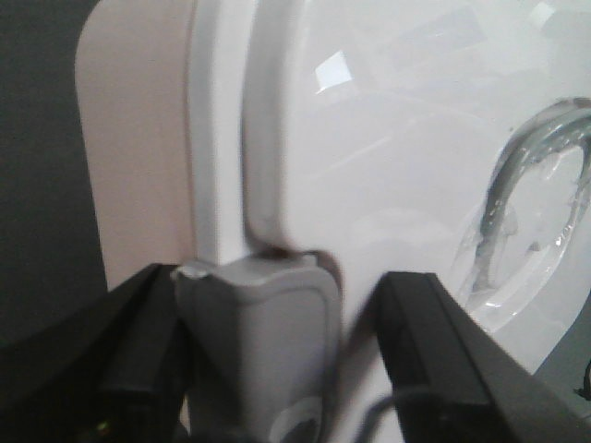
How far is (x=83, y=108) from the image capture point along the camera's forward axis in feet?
0.367

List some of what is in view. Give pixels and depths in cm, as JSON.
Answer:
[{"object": "grey latch clip", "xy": [259, 342], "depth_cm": 8.6}]

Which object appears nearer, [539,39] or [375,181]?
[375,181]

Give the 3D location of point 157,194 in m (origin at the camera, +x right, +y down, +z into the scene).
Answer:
(-0.028, -0.001, 0.098)

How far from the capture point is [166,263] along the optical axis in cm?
10.5

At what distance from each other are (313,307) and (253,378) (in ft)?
0.060

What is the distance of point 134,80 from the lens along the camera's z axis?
9.2cm

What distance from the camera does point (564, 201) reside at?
0.654 feet

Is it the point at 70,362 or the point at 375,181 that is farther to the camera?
the point at 375,181

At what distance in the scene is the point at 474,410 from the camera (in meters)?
0.068

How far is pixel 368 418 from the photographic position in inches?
5.32

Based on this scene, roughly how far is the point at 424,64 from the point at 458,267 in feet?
0.246

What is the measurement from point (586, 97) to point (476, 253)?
7.2 cm

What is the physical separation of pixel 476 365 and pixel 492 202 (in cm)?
8.6

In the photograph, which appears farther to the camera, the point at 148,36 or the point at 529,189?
the point at 529,189

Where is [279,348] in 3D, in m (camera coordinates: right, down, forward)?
(-0.001, 0.030, 0.091)

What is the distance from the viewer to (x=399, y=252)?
0.117m

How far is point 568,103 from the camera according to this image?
0.160 m
